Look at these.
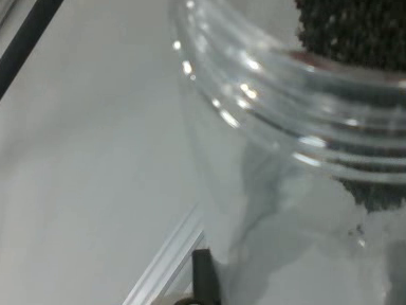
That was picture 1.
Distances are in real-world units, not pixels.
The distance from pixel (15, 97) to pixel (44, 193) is 0.38 m.
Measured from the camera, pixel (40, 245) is 1.29 m away.
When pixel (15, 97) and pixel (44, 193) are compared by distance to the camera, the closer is pixel (44, 193).
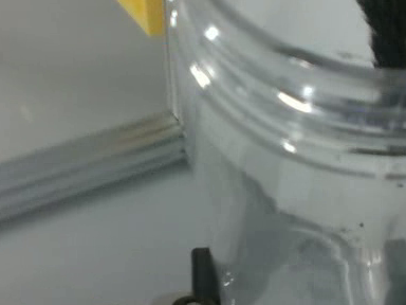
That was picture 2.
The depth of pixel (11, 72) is 1.20 m.
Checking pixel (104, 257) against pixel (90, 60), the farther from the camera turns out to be pixel (90, 60).
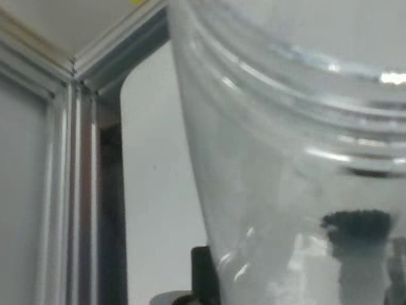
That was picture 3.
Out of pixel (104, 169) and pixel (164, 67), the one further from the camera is pixel (104, 169).
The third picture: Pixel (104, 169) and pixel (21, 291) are 0.27 m apart.
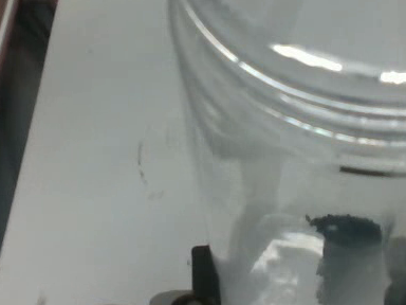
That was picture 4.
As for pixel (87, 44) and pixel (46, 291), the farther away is pixel (87, 44).
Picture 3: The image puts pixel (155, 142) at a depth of 0.69 m.
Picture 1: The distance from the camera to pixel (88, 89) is 1.44 m.
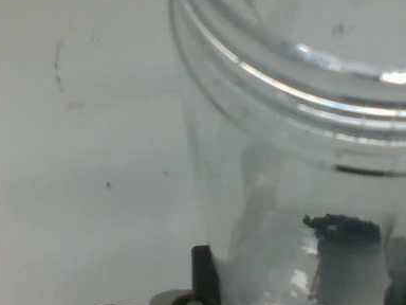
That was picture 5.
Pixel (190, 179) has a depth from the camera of 0.32 m.
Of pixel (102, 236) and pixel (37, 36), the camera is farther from pixel (37, 36).
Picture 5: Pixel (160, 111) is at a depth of 0.35 m.
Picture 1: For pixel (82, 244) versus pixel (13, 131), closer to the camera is pixel (82, 244).
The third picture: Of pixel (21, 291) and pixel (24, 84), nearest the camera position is pixel (21, 291).
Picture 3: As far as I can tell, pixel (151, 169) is 0.67 m from the camera.
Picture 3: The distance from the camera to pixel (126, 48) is 0.94 m.
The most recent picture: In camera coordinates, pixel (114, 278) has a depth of 0.30 m.
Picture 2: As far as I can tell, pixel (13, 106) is 1.13 m from the camera.
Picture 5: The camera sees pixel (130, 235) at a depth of 0.31 m.
